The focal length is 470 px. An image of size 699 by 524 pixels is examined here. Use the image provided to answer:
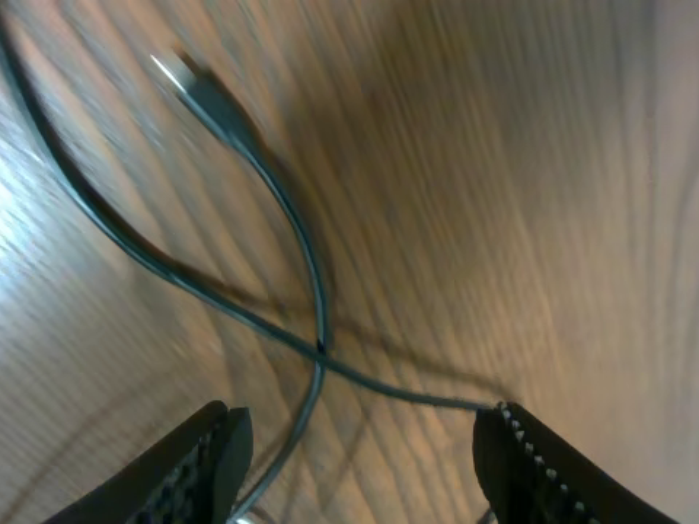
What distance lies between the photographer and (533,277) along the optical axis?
0.703 feet

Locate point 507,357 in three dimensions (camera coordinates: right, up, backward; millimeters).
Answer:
(77, -46, -226)

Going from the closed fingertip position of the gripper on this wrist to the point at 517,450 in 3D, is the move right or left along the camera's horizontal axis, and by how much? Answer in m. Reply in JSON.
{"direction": "right", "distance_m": 0.027}

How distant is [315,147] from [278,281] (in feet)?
0.163

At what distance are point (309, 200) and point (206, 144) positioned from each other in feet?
0.126

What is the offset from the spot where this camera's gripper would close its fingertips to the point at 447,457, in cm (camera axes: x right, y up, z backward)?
(4.8, -6.5, -14.3)

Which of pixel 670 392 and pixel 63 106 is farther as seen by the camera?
pixel 670 392

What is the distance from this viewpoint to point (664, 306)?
0.833 ft

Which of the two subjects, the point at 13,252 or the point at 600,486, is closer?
the point at 600,486

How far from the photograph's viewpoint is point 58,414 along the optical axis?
0.164 meters

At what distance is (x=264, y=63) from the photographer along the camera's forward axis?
14.7cm

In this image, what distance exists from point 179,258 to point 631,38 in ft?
0.639

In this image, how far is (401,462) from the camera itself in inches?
8.96

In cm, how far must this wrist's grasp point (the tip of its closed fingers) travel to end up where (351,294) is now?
9.3

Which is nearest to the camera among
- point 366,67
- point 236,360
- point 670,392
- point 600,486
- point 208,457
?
point 600,486

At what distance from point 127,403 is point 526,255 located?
6.74 inches

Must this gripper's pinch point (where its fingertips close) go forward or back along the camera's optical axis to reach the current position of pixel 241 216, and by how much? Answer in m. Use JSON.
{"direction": "forward", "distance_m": 0.066}

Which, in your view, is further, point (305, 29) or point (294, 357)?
point (294, 357)

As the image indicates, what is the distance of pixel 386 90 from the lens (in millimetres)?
162

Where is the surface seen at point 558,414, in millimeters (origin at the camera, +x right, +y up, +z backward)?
(115, -84, -255)

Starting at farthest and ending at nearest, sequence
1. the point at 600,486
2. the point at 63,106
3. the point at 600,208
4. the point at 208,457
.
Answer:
the point at 600,208
the point at 63,106
the point at 208,457
the point at 600,486

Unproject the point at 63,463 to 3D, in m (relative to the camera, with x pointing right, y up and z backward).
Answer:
(-0.102, -0.072, -0.171)

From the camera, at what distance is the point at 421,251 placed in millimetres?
189

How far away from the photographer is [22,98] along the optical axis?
130 mm

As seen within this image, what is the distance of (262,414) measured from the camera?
19.1 cm

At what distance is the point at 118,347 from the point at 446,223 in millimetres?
128

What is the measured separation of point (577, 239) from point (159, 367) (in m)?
0.185
